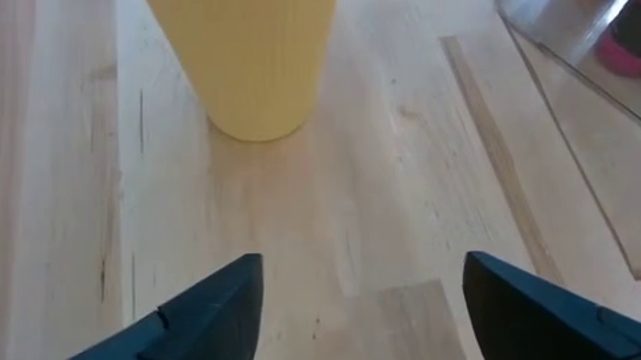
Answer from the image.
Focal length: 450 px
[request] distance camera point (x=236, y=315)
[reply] 0.082 m
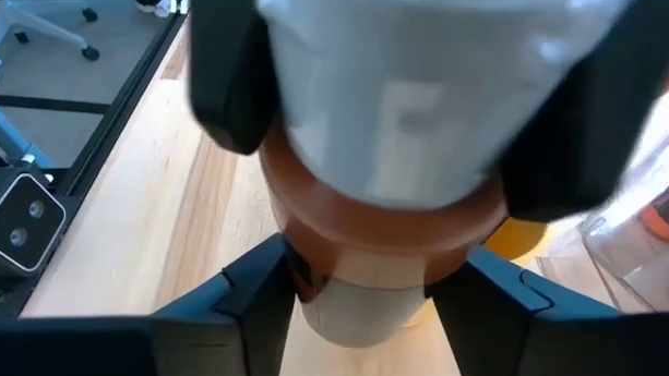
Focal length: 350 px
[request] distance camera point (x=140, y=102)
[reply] 0.309 m
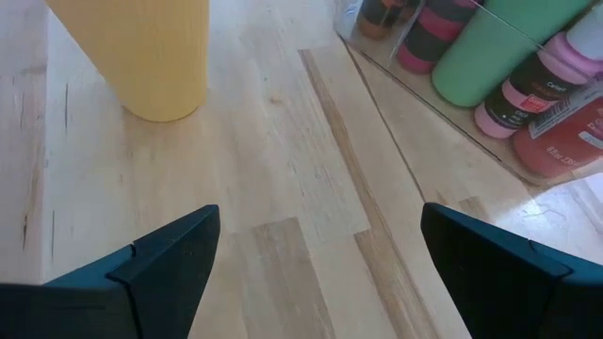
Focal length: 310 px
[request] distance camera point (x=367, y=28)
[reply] 0.253 m
